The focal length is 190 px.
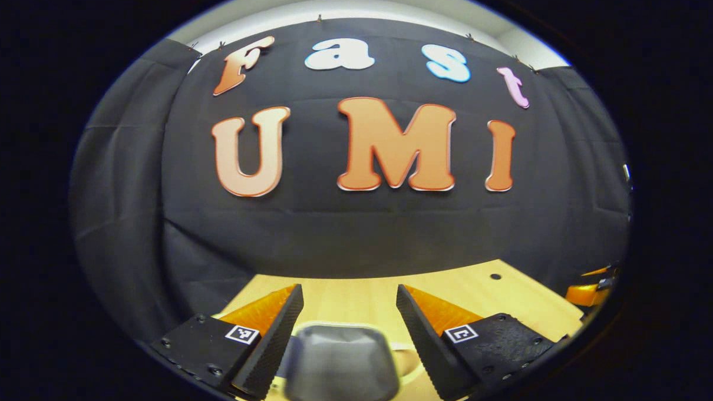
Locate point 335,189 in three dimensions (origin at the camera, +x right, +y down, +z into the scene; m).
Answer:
(-0.064, -0.040, 0.579)

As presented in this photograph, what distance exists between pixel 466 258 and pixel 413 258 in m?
0.269

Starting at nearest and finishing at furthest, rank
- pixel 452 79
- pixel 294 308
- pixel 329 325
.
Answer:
pixel 294 308
pixel 329 325
pixel 452 79

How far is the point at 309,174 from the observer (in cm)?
56.4

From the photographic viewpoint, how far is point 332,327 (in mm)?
361

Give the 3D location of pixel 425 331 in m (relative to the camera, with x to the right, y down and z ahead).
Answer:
(0.038, 0.079, 0.073)

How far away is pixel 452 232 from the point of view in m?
0.640

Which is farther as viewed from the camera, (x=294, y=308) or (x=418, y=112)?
(x=418, y=112)

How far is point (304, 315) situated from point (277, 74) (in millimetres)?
883

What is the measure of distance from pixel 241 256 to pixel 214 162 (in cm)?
43.6

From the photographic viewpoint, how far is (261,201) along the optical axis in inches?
22.94

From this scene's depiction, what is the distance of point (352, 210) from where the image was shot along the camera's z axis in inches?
23.68

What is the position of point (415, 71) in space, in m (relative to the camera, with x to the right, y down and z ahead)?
(0.196, -0.480, 0.455)

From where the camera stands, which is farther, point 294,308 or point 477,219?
point 477,219

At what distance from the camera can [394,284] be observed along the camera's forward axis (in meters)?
0.640

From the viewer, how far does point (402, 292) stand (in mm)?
128

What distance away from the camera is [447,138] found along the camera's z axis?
1.680 feet

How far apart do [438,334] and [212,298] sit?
98.4 cm

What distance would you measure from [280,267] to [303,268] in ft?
0.329

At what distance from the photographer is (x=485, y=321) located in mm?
60

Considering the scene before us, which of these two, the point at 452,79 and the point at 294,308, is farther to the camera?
the point at 452,79

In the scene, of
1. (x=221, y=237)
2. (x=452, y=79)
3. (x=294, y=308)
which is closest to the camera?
(x=294, y=308)

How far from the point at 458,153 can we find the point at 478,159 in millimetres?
93
